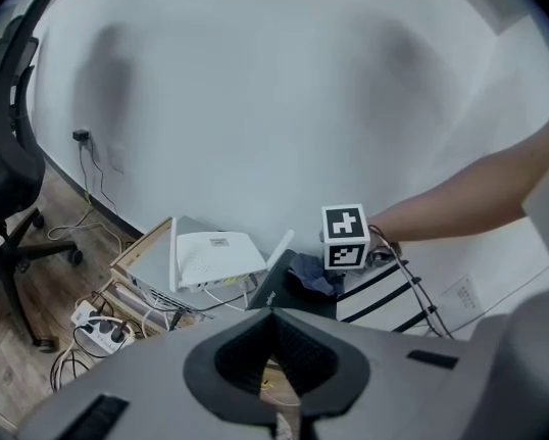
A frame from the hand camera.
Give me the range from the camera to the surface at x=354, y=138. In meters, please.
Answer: Looks like 0.287 meters.
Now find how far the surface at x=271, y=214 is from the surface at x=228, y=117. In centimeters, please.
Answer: Approximately 25.7 centimeters.
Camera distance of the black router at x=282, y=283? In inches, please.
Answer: The camera is 11.5 inches from the black router at x=282, y=283.
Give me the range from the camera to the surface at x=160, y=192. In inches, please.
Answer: Around 17.0 inches.
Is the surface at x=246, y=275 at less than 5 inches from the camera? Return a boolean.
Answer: false
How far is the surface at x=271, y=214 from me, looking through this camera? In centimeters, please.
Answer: Maybe 40.5 centimeters.
